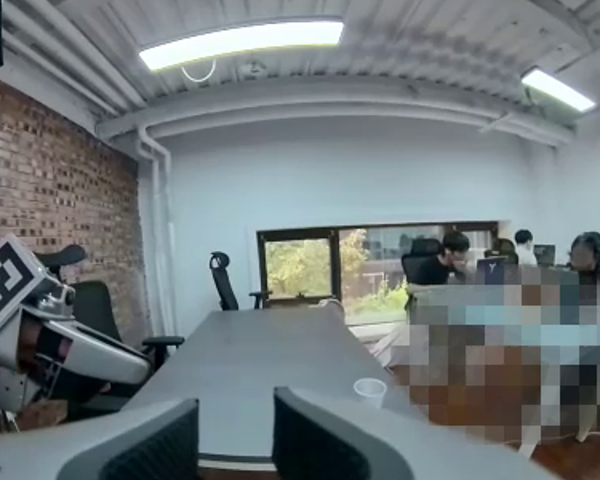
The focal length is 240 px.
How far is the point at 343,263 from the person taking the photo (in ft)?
9.929

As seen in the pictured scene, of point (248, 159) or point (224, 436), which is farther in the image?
point (248, 159)

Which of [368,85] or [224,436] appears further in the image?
[368,85]

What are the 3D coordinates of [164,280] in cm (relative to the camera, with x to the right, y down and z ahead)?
(-143.8, 42.0, 226.9)

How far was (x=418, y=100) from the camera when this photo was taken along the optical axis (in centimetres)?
218.2

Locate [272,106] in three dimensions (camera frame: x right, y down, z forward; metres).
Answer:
(-0.211, -1.270, 2.183)

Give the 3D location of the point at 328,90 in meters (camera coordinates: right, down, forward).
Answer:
(0.302, -1.336, 2.080)

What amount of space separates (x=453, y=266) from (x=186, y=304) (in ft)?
8.883

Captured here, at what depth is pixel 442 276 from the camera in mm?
2016

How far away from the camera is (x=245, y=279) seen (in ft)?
8.778

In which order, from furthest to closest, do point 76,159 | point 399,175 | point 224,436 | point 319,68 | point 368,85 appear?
1. point 399,175
2. point 319,68
3. point 368,85
4. point 76,159
5. point 224,436

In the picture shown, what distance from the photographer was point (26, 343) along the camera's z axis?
0.365ft

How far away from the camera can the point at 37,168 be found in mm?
1022

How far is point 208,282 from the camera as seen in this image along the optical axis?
259.0cm

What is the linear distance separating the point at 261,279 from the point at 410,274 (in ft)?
5.256

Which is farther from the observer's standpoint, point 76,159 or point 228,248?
point 228,248

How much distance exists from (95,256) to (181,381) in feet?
5.560

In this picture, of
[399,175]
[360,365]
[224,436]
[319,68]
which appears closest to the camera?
[224,436]

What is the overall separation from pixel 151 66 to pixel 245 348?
1.752 meters

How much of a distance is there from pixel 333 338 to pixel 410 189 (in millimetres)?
2548

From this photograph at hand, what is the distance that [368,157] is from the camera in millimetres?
2942

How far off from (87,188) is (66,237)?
20.89 inches

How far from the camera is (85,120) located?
5.010ft
